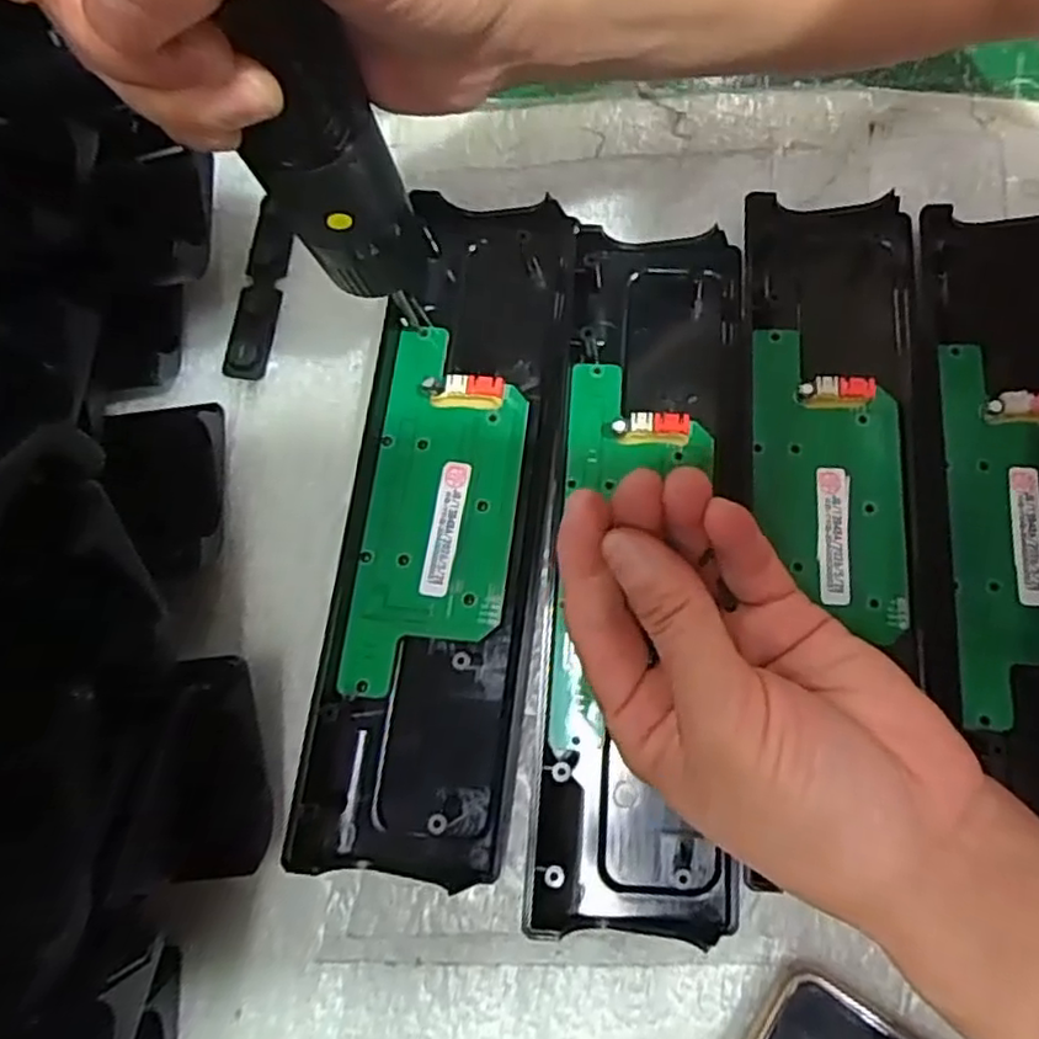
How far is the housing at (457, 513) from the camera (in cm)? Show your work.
Edges: (522, 207), (396, 876)
Real span ≈ 25.4 cm
Span in the image = √((522 - 396)² + (876 - 207)²) = 681 px
Focal length ≈ 760 px
Distance = focal length · real span / span in the image = 760 · 25.4 / 681 = 28.3 cm
